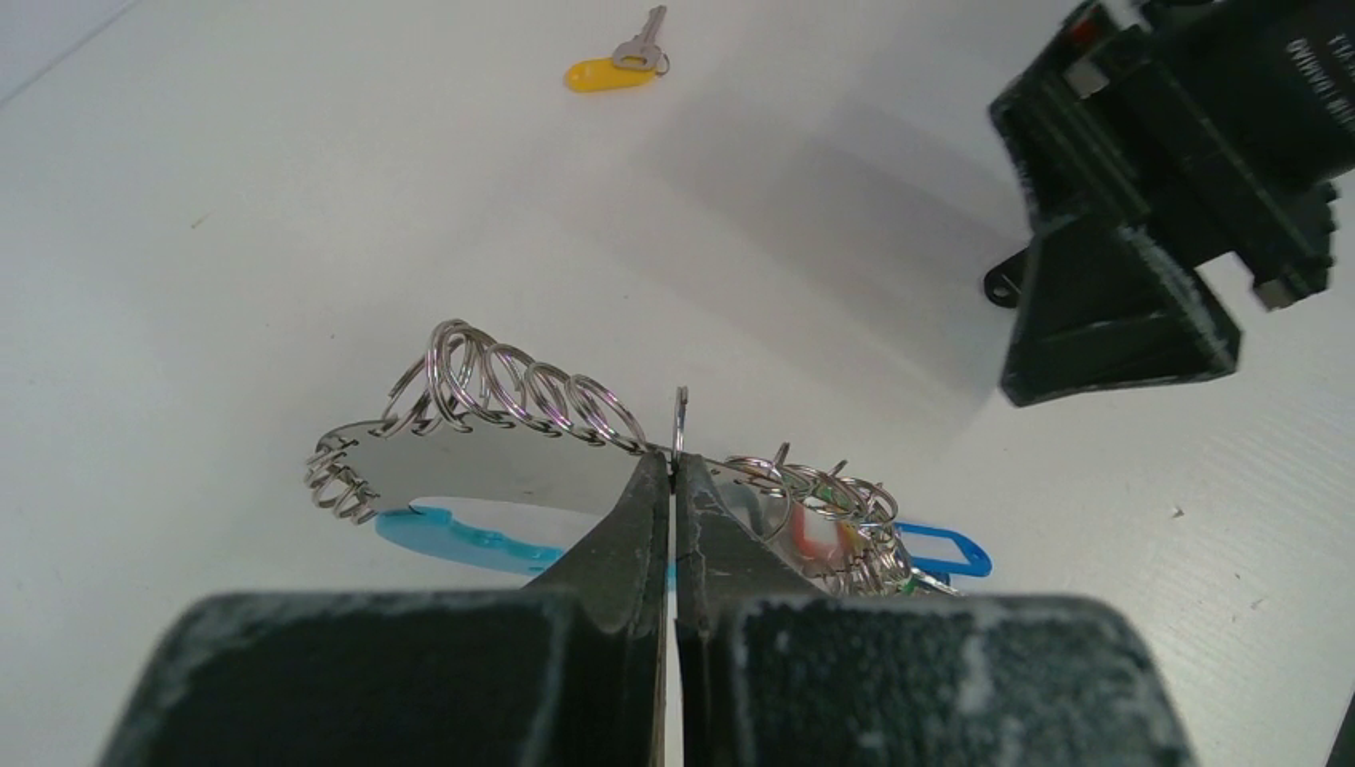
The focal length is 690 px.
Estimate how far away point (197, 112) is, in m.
0.382
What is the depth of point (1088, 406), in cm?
27.6
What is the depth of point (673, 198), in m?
0.332
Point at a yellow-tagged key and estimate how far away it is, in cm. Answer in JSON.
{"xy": [595, 75], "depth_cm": 36.5}
